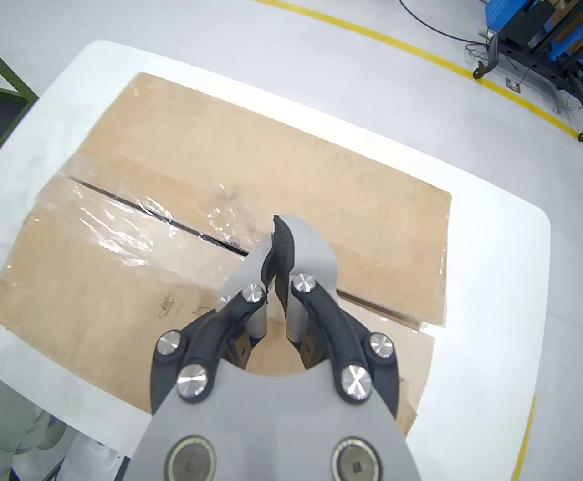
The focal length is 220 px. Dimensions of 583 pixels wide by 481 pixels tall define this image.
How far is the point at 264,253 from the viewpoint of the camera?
0.108 m

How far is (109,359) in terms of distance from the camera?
136mm

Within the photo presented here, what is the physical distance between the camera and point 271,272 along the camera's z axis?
107 mm

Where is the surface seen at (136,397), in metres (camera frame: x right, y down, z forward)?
(-0.094, 0.107, 0.132)

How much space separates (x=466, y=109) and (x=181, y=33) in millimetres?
1869

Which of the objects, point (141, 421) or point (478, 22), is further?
point (478, 22)

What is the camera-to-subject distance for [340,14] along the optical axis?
4.761ft

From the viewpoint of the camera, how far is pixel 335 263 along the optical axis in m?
0.093

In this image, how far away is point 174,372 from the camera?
0.062 m

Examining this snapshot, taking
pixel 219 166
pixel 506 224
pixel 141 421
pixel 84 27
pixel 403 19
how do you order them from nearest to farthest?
pixel 219 166 → pixel 141 421 → pixel 506 224 → pixel 84 27 → pixel 403 19

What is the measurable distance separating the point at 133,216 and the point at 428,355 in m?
0.242

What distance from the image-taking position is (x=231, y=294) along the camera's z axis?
0.284ft

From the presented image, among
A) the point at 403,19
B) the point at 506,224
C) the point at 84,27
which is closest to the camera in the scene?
the point at 506,224

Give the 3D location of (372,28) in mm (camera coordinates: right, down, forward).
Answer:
(643, -1458, 1436)

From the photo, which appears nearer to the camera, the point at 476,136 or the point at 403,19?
the point at 476,136

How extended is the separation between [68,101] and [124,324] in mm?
453

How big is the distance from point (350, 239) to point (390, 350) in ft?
0.355

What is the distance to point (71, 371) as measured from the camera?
132 mm

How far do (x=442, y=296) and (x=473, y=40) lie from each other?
2516 millimetres

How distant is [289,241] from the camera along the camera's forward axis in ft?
0.329

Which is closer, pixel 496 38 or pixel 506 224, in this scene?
pixel 506 224

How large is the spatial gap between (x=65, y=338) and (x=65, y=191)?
10.6cm

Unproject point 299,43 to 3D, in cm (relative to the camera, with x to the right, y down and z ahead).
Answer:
(10.5, -120.1, 132.5)
